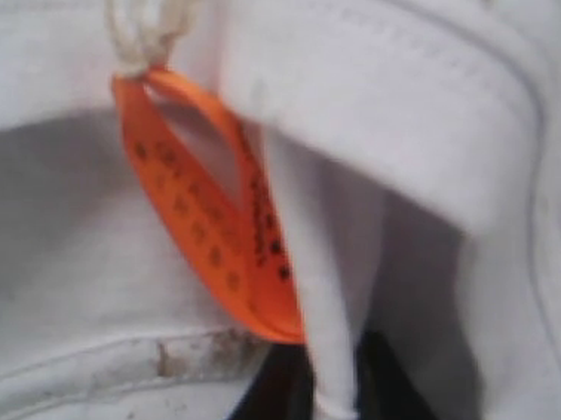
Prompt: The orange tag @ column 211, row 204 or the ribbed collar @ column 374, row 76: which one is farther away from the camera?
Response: The orange tag

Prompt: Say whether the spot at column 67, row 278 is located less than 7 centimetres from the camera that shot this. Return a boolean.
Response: False

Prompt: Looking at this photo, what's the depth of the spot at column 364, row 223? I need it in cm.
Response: 10.7 centimetres

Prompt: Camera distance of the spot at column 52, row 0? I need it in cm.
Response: 11.1 centimetres

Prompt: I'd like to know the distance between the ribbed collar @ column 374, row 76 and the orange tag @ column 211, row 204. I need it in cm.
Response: 3.7 centimetres

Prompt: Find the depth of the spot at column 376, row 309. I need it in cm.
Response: 12.0 centimetres

